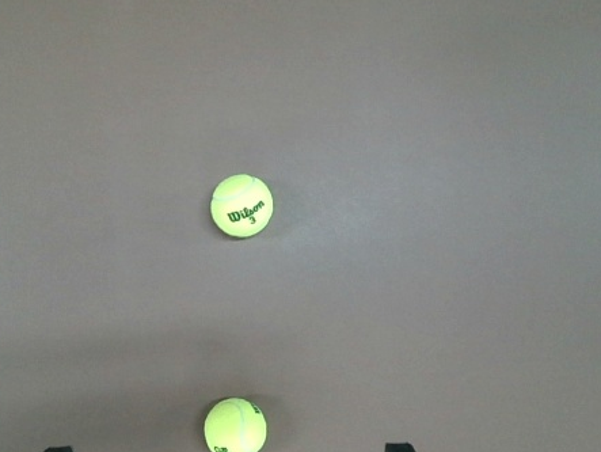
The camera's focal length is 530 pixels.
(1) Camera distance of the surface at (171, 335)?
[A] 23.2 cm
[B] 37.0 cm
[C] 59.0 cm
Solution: [C]
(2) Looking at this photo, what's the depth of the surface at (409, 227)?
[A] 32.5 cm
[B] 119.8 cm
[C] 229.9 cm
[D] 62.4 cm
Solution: [D]
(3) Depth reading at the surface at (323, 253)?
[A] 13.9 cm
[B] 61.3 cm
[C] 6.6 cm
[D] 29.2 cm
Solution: [B]
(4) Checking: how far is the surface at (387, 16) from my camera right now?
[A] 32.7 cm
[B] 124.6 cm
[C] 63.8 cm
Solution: [C]
